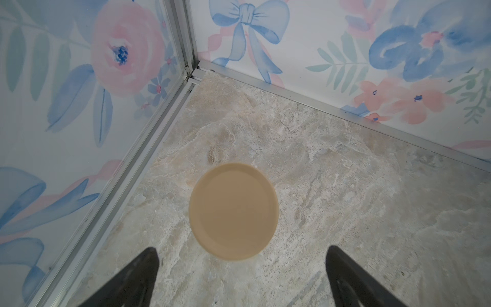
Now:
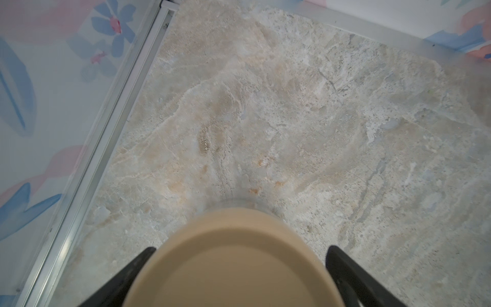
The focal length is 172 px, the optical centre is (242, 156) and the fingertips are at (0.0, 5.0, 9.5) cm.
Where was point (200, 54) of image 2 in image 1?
[211, 108]
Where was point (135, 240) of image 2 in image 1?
[161, 216]
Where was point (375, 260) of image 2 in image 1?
[318, 232]
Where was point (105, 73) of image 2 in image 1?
[146, 115]
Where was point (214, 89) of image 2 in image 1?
[219, 127]
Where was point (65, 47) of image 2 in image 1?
[132, 99]
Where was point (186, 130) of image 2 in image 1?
[200, 149]
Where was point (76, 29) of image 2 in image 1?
[139, 89]
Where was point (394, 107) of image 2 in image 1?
[324, 142]
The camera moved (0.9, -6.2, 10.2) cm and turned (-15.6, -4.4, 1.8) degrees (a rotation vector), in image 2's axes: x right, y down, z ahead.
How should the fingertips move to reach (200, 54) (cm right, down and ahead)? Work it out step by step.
In image 1: (211, 108)
Lens distortion: small
With the camera's turn undone = (211, 108) rotated by (15.6, 4.4, -1.8) degrees = (219, 54)
Disparity in x = 219 − 200 = 19 px
Pixels from centre = 219 − 242 = -23 px
Depth = (focal length × move right − pixels from centre × move ahead) / disparity = (172 × 0.9 − (-23) × 10.2) / 19 = (154.8 − (-234.6)) / 19 = 389.4 / 19 = 20.5 cm
Right of the camera ≈ -4.9 cm
Down from the camera ≈ -11.4 cm
Offset = (right, down, depth) − fingertips = (-4.9, -11.4, 20.5) − (0.0, 5.0, 9.5) = (-4.9, -16.4, 11.0) cm
Between the fingers? no
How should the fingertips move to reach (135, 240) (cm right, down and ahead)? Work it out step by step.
In image 1: (161, 216)
Lens distortion: small
With the camera's turn undone = (161, 216) rotated by (15.6, 4.4, -1.8) degrees = (182, 168)
Disparity in y = 168 − 240 = -72 px
Pixels from centre = 168 − 156 = 12 px
Depth = (focal length × move down − pixels from centre × move ahead) / disparity = (172 × (-6.2) − 12 × 10.2) / (-72) = (-1066.4 − 122.4) / (-72) = -1188.8 / (-72) = 16.5 cm
Right of the camera ≈ -10.2 cm
Down from the camera ≈ 7.5 cm
Offset = (right, down, depth) − fingertips = (-10.2, 7.5, 16.5) − (0.0, 5.0, 9.5) = (-10.2, 2.5, 7.0) cm
Between the fingers? no
